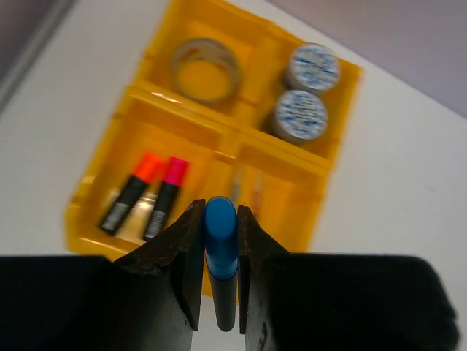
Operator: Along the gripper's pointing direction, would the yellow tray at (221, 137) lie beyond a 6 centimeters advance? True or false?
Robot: true
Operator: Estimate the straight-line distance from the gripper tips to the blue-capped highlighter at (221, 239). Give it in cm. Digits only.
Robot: 3.6
